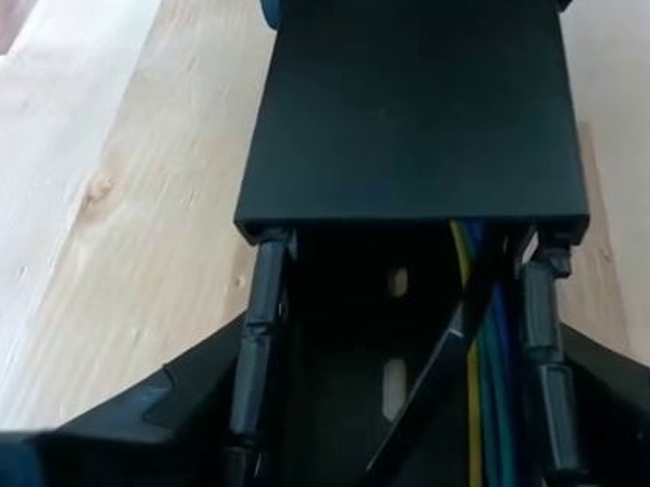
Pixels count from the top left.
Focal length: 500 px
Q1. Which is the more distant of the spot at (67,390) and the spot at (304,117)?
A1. the spot at (67,390)

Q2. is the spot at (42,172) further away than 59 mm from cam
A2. yes

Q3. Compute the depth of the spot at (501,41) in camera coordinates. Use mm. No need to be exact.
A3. about 91 mm

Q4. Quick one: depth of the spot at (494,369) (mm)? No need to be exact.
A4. about 83 mm

